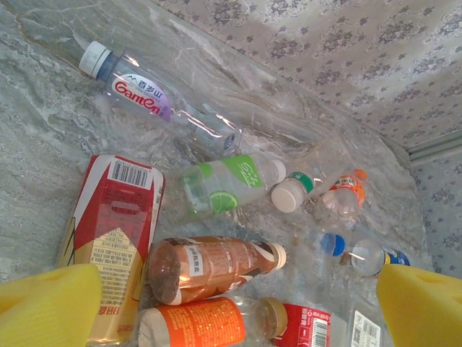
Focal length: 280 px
What's the approach-axis offset to the bottles at (x=210, y=264) from the fingertips? Use a full sentence. Answer: The bottles at (x=210, y=264) lies ahead of the gripper tips, along the gripper axis, by 123 millimeters.
You're trying to reach the bottles at (x=210, y=264). Move left or right? Use a full sentence. Answer: To center on the bottles at (x=210, y=264), the arm must translate left.
